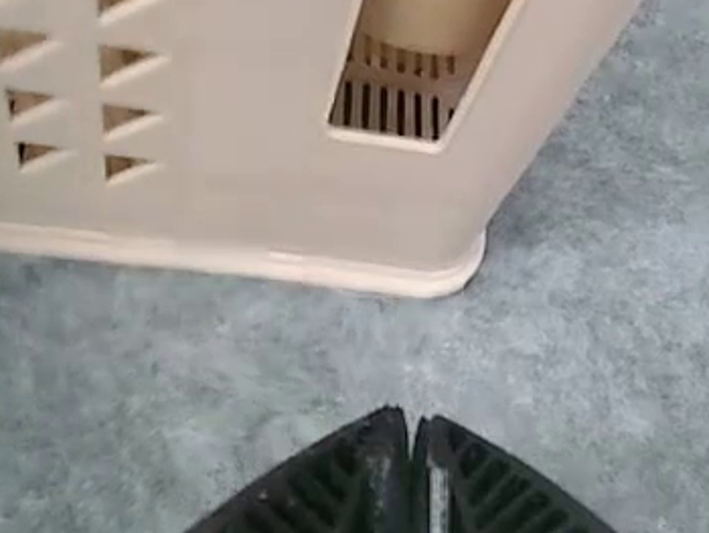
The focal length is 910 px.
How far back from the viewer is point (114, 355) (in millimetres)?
195

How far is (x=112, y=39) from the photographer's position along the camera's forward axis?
0.152 meters

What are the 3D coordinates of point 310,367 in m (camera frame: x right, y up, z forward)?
(-0.009, -0.022, 0.201)

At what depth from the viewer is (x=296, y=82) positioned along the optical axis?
15.9 cm

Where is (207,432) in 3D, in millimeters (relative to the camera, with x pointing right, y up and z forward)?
(-29, -34, 191)

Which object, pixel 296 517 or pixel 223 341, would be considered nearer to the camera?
pixel 296 517

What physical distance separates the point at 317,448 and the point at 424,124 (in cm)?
7.4

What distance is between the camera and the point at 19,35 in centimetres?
15.7

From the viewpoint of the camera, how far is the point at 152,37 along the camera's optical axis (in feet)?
0.495

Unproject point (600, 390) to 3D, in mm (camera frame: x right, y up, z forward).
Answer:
(58, -29, 210)

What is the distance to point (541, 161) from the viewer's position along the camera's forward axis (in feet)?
0.782

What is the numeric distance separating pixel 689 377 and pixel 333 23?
0.128 m

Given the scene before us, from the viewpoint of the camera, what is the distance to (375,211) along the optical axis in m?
0.196

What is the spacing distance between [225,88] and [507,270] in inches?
3.51

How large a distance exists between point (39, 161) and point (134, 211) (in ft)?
0.071

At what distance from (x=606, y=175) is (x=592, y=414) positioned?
2.73 inches

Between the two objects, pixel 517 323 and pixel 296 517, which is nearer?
pixel 296 517

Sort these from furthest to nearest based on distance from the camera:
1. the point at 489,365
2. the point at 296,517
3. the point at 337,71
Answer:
the point at 489,365, the point at 337,71, the point at 296,517

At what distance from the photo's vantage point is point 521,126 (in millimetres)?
167

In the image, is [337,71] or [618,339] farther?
[618,339]

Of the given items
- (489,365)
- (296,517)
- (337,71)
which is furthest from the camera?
(489,365)

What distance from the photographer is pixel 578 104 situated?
0.821 feet

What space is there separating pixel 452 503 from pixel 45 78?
9.9 cm
